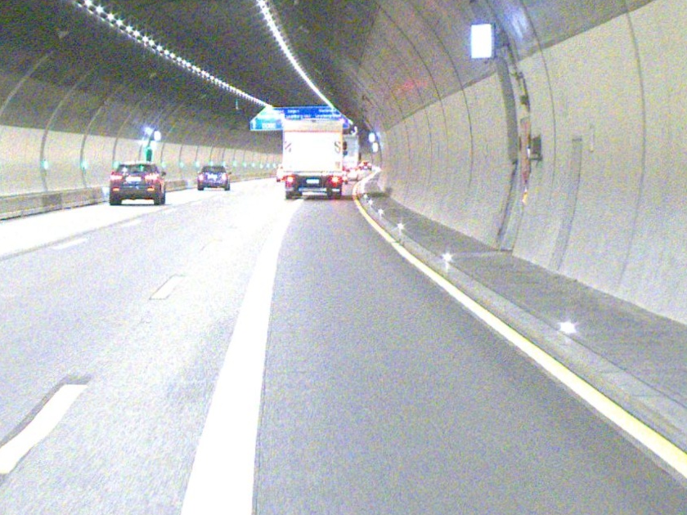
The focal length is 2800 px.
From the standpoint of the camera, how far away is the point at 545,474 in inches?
552

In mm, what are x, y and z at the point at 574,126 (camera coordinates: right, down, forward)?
(3295, -1862, 40006)

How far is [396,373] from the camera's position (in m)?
20.5

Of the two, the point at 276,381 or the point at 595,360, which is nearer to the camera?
the point at 276,381

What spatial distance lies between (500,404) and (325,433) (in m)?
2.55

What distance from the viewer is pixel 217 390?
18.7 meters

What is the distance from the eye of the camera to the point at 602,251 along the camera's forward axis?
33731mm

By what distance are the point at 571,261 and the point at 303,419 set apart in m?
20.5

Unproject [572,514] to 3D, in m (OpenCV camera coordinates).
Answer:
(1.01, 1.13, 12.42)

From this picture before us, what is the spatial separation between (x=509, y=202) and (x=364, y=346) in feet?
98.6

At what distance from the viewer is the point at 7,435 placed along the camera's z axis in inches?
607

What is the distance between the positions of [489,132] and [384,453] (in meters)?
46.8

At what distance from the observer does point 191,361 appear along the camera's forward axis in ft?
70.3

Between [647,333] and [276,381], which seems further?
[647,333]

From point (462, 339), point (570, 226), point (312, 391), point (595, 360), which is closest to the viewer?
point (312, 391)

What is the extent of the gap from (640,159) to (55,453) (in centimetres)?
1788

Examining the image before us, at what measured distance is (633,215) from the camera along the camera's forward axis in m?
31.6

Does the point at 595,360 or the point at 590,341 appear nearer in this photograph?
the point at 595,360

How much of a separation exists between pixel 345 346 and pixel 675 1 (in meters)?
5.82

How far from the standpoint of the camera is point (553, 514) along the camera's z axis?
489 inches

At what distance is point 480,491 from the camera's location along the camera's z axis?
13.3 m

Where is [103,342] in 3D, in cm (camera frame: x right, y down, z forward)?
(-200, 71, 2334)

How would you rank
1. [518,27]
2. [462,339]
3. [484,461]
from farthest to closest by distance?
[518,27]
[462,339]
[484,461]
